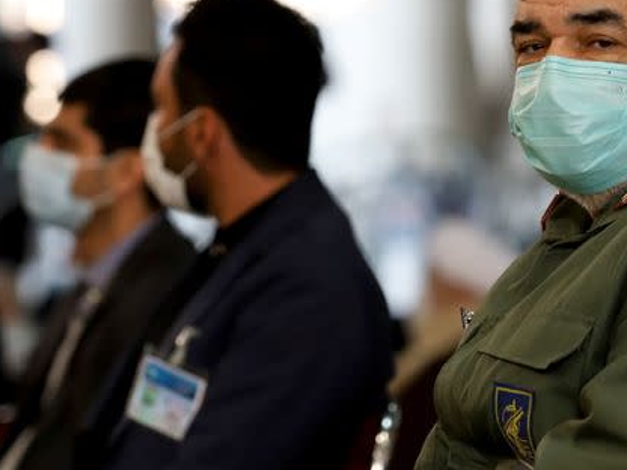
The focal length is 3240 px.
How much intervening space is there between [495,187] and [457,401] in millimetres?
20679

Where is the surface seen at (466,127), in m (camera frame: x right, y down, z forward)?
(1.17, -0.83, 24.78)

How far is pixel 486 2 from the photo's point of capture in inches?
1010

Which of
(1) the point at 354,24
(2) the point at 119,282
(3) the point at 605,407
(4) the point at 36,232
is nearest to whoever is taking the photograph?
(3) the point at 605,407

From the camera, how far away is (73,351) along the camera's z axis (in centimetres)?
708

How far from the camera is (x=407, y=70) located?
2454cm

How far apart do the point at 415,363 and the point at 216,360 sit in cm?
261

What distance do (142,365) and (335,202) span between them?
458mm

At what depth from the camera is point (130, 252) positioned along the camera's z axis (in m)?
7.10

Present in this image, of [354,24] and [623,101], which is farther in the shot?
[354,24]

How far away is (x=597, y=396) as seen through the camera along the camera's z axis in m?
3.62

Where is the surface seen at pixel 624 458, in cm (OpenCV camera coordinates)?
(34, 24, 354)

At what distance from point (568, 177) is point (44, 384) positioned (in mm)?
3208

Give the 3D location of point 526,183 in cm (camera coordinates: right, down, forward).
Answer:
(164, -40, 2484)

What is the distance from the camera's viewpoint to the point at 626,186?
427 centimetres

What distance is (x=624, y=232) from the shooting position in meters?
3.88

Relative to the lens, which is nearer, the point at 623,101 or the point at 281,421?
the point at 623,101

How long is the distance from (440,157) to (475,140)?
536 mm

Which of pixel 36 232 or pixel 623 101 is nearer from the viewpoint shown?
pixel 623 101

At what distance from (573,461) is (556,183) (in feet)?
2.45

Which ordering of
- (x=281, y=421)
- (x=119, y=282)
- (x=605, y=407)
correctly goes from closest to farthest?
(x=605, y=407) < (x=281, y=421) < (x=119, y=282)

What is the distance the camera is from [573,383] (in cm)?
386

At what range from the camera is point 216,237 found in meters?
6.07
